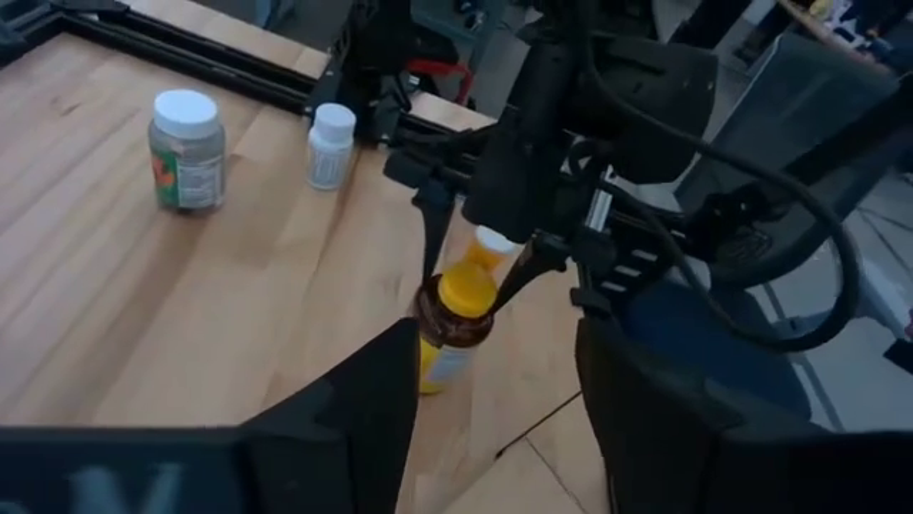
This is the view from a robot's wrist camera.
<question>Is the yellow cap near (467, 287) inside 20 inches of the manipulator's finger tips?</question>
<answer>Yep</answer>
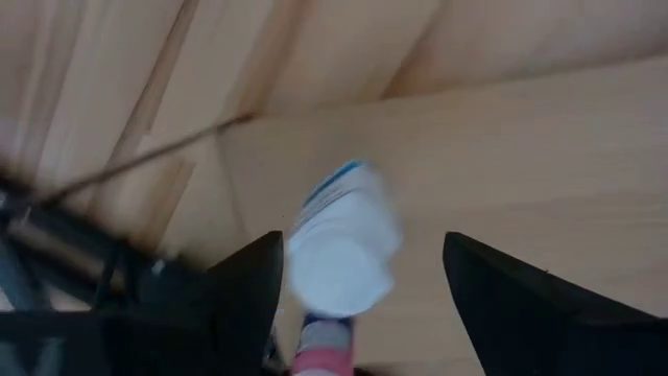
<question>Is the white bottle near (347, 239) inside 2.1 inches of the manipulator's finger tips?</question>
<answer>Yep</answer>
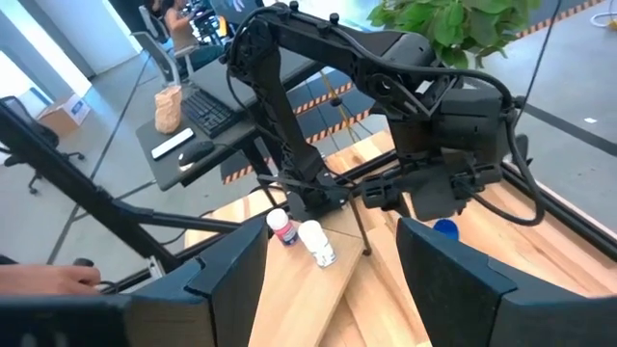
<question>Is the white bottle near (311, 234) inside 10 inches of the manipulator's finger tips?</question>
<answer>Nope</answer>
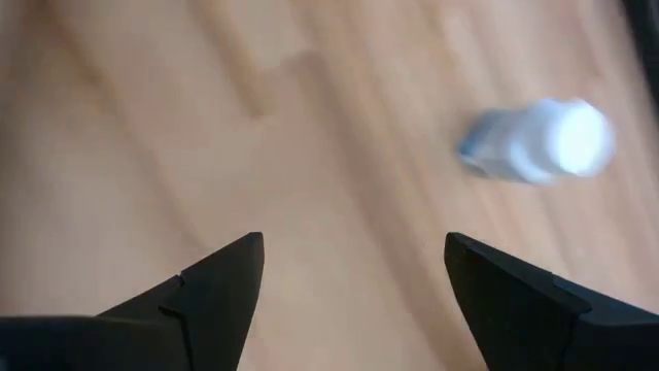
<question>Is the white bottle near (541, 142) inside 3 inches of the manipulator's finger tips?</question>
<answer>Nope</answer>
